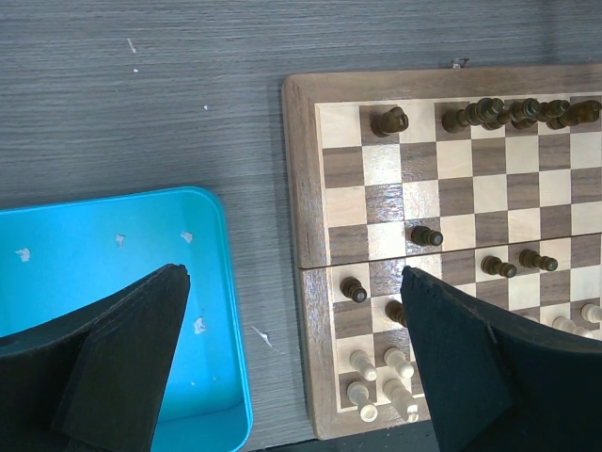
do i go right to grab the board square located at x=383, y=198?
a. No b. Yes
b

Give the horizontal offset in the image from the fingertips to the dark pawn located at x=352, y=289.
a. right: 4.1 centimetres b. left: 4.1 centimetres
a

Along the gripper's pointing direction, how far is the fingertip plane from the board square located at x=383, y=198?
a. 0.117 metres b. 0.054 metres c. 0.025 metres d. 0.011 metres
a

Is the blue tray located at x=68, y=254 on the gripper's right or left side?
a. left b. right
a

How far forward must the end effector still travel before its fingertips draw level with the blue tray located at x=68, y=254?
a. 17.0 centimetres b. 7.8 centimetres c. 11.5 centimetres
b

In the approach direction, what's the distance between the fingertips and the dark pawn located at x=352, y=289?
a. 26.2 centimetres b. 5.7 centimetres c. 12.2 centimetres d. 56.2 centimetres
b

